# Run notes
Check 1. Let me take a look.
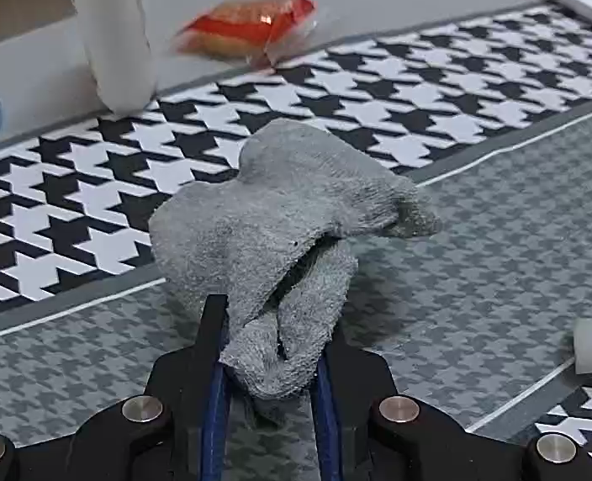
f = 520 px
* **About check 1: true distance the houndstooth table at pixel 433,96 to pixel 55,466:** 261 mm
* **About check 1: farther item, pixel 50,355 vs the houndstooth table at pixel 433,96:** the houndstooth table at pixel 433,96
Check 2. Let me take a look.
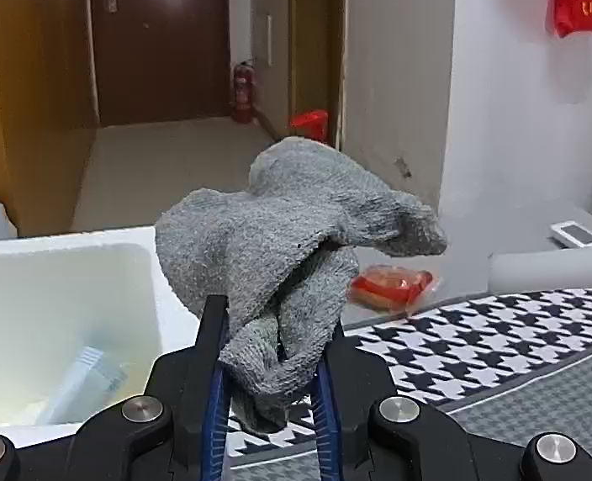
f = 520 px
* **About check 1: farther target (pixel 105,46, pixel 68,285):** pixel 105,46
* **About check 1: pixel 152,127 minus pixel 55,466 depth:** 189 mm
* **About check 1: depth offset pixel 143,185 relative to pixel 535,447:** 162 mm
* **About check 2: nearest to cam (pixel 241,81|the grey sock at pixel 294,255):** the grey sock at pixel 294,255
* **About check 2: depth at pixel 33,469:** 70 mm
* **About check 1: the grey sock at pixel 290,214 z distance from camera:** 127 mm
